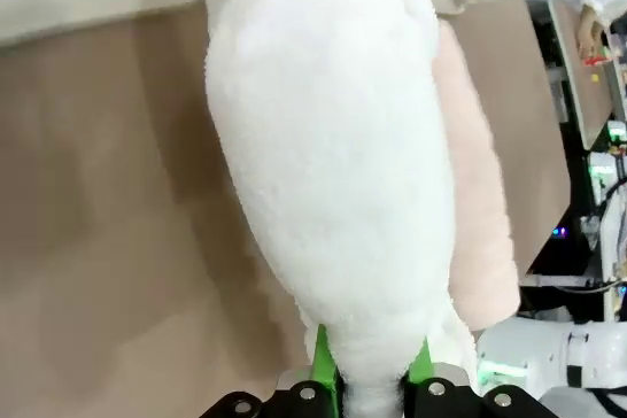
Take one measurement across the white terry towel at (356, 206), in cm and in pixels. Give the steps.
Real size: about 6.5 cm
Opposite edges: (248, 219), (453, 196)
Apparent size = sqrt((453 - 248)^2 + (219 - 196)^2) = 206 px
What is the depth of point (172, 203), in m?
0.182
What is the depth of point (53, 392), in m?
0.132
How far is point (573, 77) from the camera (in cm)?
132.7
